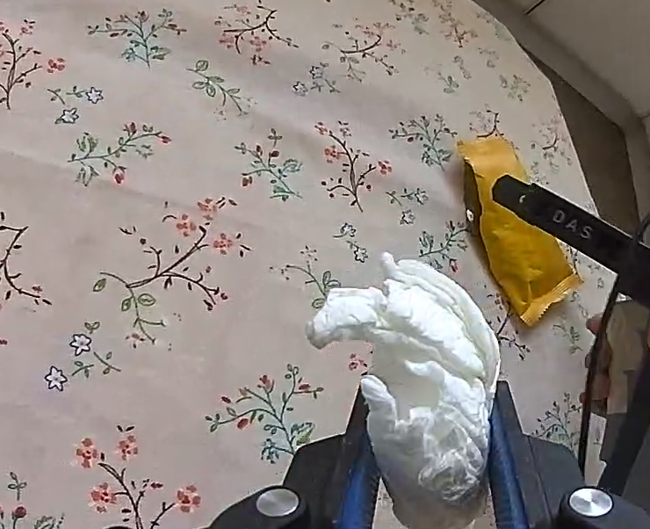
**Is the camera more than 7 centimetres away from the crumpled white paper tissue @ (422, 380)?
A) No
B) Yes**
B

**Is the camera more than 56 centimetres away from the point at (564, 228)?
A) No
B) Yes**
A

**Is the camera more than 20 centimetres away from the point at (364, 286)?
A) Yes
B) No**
A

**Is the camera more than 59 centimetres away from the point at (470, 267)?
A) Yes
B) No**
B

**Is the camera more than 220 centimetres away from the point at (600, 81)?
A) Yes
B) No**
B

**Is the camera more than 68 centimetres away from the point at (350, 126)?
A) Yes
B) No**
B

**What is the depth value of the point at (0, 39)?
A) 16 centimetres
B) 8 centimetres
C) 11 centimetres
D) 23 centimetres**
D

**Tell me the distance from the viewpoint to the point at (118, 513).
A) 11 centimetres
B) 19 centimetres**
B

